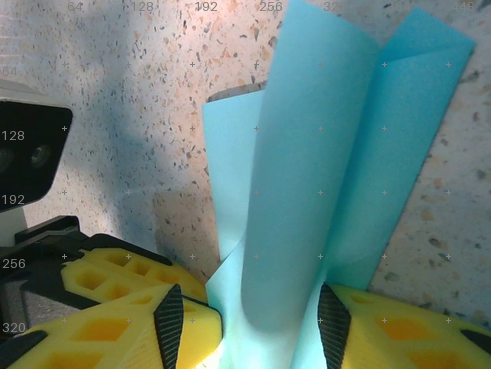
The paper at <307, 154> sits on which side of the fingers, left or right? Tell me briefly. Right, I think.
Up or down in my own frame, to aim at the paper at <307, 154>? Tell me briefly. Move the hand up.
